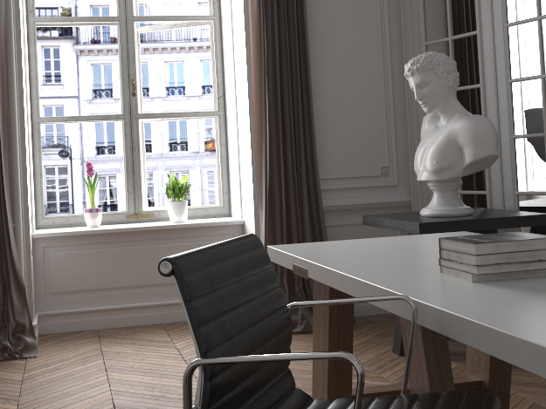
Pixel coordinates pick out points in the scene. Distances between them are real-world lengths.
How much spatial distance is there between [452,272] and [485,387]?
40.2 inches

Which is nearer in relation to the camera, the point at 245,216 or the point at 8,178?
the point at 8,178

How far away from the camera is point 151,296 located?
5.44 meters

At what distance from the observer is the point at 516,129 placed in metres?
4.65

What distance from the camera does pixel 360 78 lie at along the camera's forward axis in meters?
5.42

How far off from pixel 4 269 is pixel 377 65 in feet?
9.38

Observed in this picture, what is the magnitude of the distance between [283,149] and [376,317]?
4.30 ft

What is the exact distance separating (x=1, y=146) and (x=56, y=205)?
3676 mm

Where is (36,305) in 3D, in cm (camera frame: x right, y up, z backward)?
(-161, -69, -523)

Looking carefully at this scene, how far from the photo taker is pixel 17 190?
15.7 feet

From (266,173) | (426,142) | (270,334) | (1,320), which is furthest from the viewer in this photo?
(266,173)

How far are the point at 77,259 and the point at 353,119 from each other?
2.15 meters

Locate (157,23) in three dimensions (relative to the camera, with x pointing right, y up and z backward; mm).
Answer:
(-1295, 2034, -8509)

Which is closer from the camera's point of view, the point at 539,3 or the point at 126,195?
the point at 539,3

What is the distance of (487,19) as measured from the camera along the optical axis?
476cm

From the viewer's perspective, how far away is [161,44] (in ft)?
28.0

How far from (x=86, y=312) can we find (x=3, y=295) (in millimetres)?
749

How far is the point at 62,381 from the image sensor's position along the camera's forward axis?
13.3 feet

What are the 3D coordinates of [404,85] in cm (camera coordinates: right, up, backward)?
(93, 85, -551)

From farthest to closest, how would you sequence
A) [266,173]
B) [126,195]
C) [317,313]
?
[126,195] > [266,173] > [317,313]

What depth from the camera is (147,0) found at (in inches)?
334

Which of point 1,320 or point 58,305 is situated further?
point 58,305

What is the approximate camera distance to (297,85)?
5.14 m
